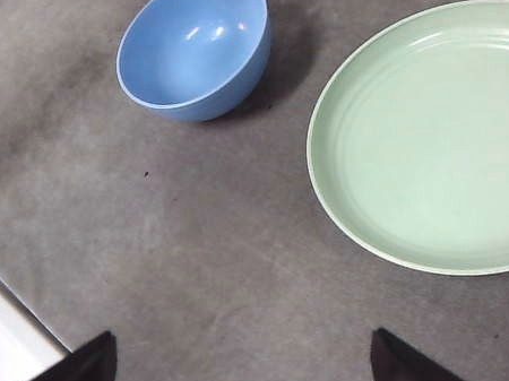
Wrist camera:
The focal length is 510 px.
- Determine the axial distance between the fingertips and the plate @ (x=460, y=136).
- ~24.0 centimeters.
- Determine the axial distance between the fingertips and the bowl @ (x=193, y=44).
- ~39.1 centimeters.
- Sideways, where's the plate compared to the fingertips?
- Right by 14.7 centimeters.
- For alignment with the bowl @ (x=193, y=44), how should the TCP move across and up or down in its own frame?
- Left by 4.5 centimeters and up by 5.7 centimeters.
